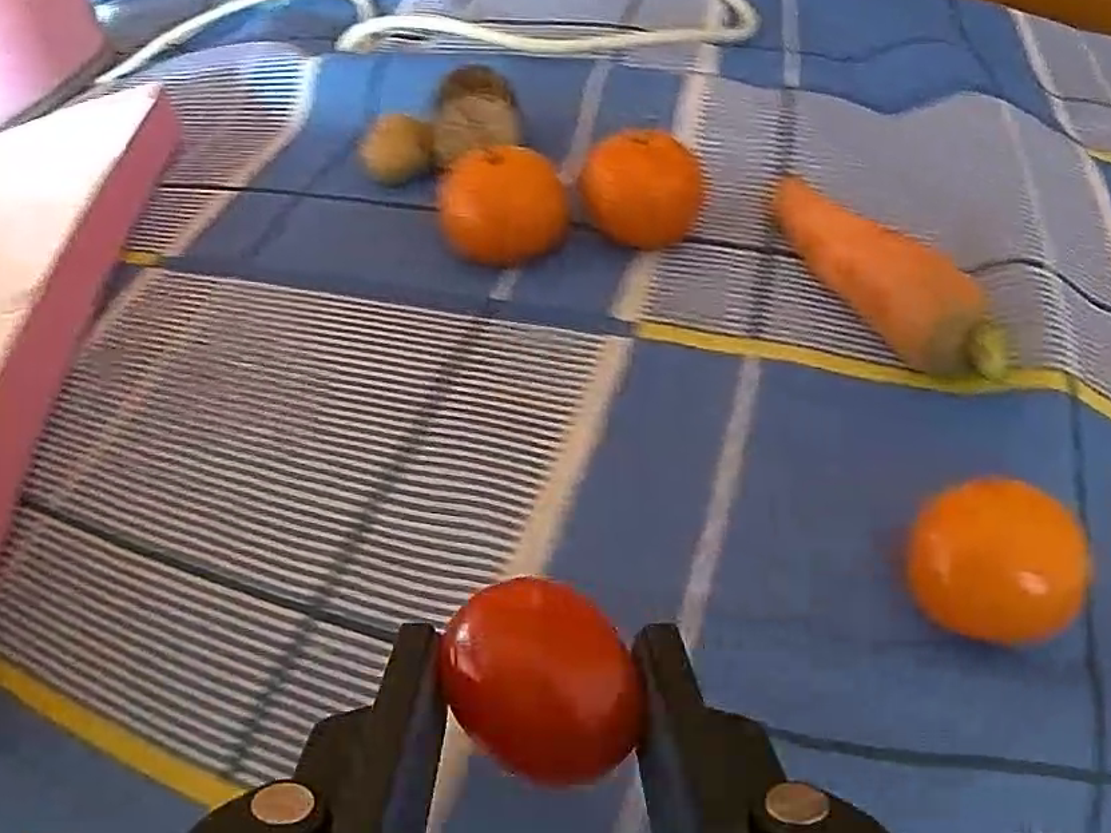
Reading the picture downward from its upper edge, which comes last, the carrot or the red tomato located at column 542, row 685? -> the red tomato
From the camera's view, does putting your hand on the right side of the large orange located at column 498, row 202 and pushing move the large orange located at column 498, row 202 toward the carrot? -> no
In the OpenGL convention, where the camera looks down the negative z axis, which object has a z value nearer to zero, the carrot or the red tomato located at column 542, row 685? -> the red tomato
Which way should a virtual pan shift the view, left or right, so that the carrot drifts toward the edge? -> left
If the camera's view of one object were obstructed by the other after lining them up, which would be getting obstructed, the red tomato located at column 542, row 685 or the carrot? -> the carrot
